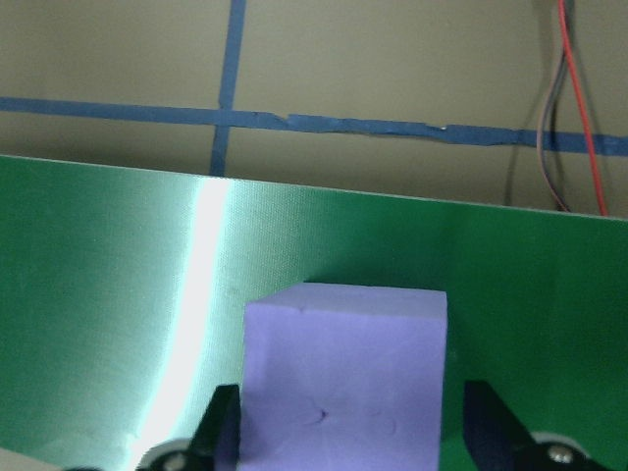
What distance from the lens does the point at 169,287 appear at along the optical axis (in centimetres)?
20.9

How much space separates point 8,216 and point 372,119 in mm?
199

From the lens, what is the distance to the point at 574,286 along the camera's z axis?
166 mm

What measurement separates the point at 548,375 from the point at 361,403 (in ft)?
0.27

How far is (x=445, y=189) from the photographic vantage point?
0.24m

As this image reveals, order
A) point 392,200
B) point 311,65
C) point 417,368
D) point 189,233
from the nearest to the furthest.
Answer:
point 417,368
point 392,200
point 189,233
point 311,65

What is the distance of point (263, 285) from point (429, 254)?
71 millimetres

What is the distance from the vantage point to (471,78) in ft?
0.79

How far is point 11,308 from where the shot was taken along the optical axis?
0.23 m

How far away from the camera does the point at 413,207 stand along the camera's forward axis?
179mm

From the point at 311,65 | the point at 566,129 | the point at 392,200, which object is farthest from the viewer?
the point at 311,65

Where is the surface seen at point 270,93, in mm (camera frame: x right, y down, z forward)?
(-28, -84, 269)

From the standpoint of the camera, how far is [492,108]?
237mm

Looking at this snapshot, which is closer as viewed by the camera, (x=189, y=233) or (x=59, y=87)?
(x=189, y=233)

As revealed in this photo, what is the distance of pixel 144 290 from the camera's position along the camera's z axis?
21.3cm

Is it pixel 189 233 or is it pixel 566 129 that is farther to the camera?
pixel 566 129

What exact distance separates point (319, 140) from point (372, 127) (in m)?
0.03

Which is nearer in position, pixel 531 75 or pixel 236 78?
pixel 531 75

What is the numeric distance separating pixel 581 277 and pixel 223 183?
148 millimetres

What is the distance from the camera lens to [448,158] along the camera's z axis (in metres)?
0.24

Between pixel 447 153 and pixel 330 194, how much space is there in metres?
0.09

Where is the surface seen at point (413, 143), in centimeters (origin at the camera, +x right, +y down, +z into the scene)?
(5.2, -5.0, 24.8)

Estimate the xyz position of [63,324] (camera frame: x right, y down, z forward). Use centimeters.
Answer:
(-12.6, 4.4, 22.4)
